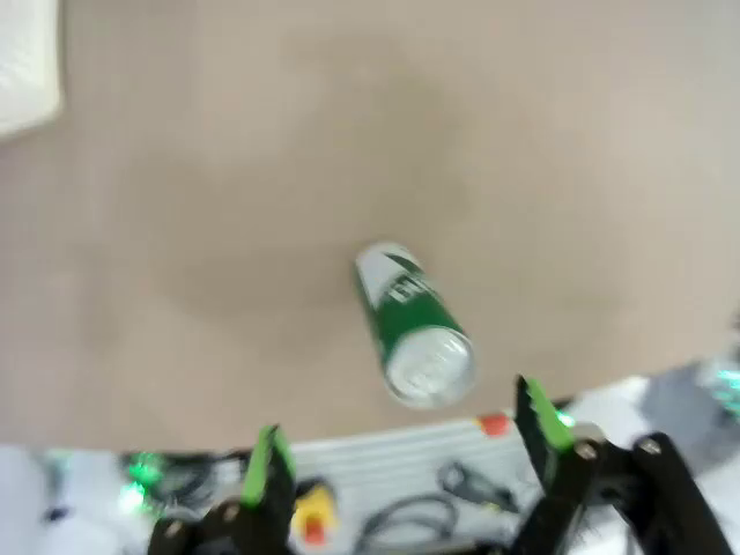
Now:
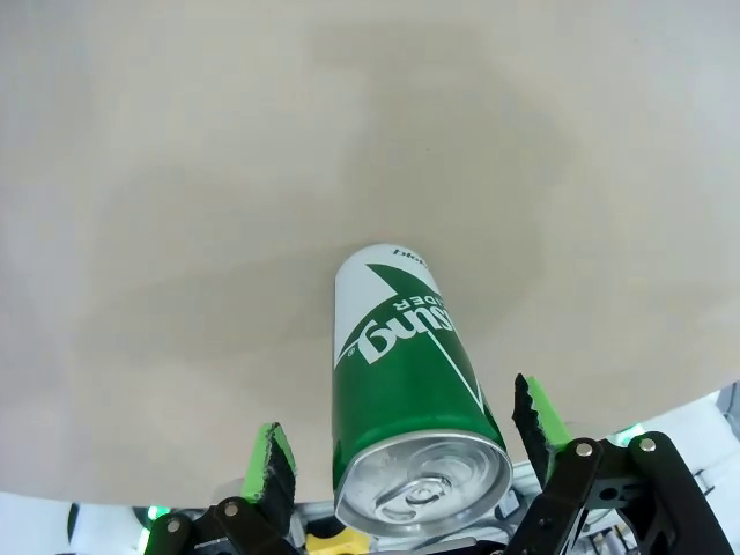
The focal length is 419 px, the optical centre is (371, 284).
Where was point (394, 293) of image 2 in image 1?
[405, 270]
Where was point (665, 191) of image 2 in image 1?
[576, 224]
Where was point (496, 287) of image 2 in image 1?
[453, 278]
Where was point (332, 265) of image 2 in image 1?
[348, 252]
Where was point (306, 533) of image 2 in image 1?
hidden
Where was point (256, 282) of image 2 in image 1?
[294, 258]
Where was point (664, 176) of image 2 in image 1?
[576, 214]
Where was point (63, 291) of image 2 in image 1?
[134, 251]
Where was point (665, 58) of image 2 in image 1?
[588, 135]
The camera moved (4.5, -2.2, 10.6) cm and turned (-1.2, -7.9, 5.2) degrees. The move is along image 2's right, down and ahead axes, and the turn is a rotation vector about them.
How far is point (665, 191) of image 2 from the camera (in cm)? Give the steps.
In image 1: (576, 224)
Lens distortion: too large to triangulate
Depth ≈ 20.7 cm
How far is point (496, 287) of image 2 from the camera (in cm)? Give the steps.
In image 1: (453, 278)
Lens distortion: small
With the camera's turn undone = (453, 278) rotated by (1.2, 7.9, -5.2) degrees = (514, 258)
Parallax in y = 258 - 287 = -29 px
Pixels from centre = 258 - 284 = -26 px
Depth = (focal length × move down - pixels from centre × move ahead) / parallax = (419 × (-2.2) - (-26) × 10.6) / (-29) = (-921.8 - (-275.6)) / (-29) = -646.2 / (-29) = 22.3 cm
